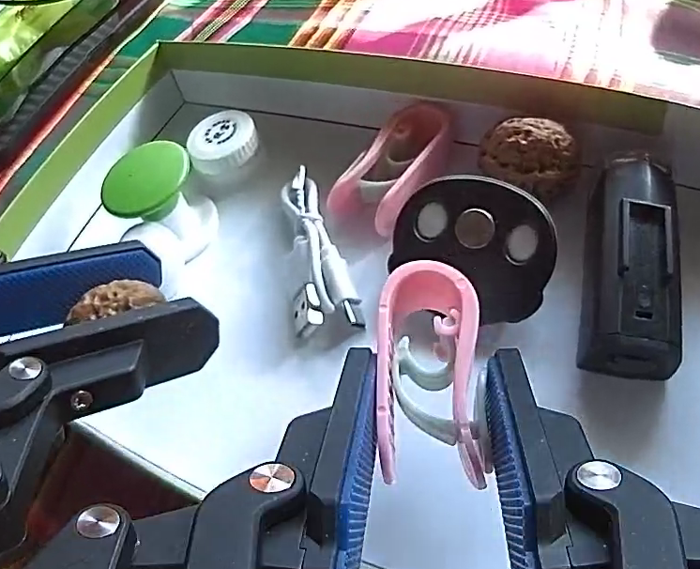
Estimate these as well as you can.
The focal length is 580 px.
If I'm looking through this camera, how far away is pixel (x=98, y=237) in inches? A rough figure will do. 8
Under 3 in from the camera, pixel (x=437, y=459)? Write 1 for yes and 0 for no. 0
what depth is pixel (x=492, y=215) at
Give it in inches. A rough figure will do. 6
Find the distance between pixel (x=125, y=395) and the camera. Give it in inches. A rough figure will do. 4
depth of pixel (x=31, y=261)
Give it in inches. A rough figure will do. 5
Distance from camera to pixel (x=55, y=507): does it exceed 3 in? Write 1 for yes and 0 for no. 1
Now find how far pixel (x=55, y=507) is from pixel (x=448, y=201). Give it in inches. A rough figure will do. 6
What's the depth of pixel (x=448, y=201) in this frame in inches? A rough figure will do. 6
